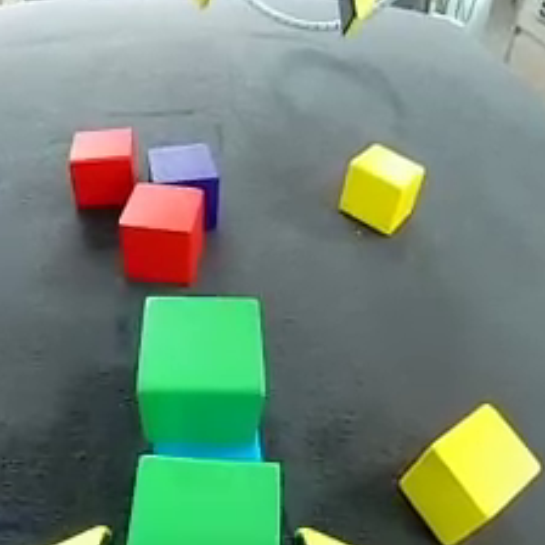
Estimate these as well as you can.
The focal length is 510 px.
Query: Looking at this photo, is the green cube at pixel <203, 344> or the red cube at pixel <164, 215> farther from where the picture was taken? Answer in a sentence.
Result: Comparing the red cube at pixel <164, 215> and the green cube at pixel <203, 344>, the more distant object is the red cube.
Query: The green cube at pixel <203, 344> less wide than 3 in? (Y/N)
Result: Y.
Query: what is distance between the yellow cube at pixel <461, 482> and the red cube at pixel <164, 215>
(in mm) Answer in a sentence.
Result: Measured point to point, the yellow cube at pixel <461, 482> and the red cube at pixel <164, 215> are 147 mm apart.
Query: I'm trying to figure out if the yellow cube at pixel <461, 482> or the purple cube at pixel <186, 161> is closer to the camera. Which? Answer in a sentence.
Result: Of the purple cube at pixel <186, 161> and the yellow cube at pixel <461, 482>, the one nearer the lens is the yellow cube.
